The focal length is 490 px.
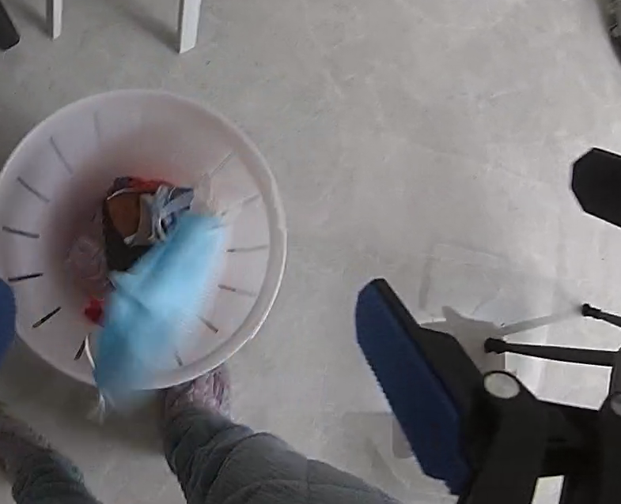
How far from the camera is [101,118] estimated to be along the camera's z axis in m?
0.379

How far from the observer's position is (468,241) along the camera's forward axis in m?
1.133

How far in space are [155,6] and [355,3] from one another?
484mm

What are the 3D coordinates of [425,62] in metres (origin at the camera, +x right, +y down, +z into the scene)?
(0.306, -0.451, 1.128)

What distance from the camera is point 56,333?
0.381 meters

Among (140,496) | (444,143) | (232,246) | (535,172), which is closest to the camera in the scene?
(232,246)

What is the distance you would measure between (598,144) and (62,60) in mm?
1575

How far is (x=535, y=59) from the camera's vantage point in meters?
1.303

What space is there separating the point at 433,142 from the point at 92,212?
0.829 metres

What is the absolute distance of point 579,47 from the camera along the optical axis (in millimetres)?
1419

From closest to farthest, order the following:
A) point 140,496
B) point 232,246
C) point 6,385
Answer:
point 232,246, point 6,385, point 140,496

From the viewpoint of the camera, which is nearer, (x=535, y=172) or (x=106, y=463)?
(x=106, y=463)

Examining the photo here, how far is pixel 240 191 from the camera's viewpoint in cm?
45.3

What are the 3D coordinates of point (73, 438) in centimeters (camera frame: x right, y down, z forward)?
(-41.2, 36.9, 78.8)

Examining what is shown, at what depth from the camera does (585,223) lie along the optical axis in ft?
4.357

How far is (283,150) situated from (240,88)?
0.502 feet

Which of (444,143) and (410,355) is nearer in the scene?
(410,355)

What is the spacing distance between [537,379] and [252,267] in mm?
1086

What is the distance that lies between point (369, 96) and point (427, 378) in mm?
1035

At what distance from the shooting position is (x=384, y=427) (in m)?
1.032

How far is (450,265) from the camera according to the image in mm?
1107

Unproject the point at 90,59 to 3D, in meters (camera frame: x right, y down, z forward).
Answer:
(-0.422, -0.373, 0.825)

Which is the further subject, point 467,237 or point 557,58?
point 557,58
